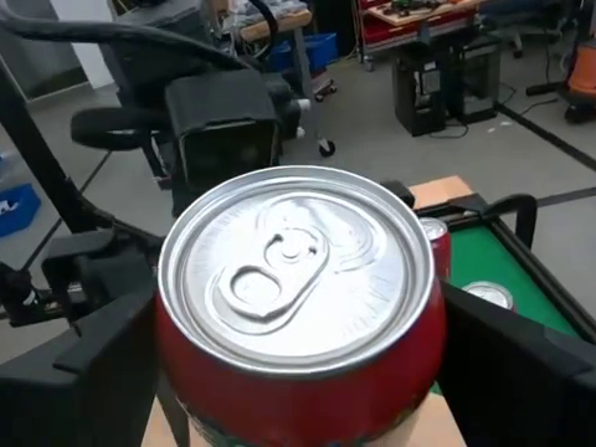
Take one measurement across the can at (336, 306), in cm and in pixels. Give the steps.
Physical size ≈ 5.9 cm
Edges: (157, 306), (442, 306)
Apparent size = 442 - 157 = 285 px
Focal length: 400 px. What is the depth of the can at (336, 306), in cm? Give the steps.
Distance = focal length * physical size / apparent size = 400 * 5.9 / 285 = 8.3 cm
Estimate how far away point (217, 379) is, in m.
0.074
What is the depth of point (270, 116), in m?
0.183
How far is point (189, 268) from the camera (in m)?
0.087
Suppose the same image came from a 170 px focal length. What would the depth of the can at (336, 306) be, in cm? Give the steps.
Distance = focal length * physical size / apparent size = 170 * 5.9 / 285 = 3.5 cm
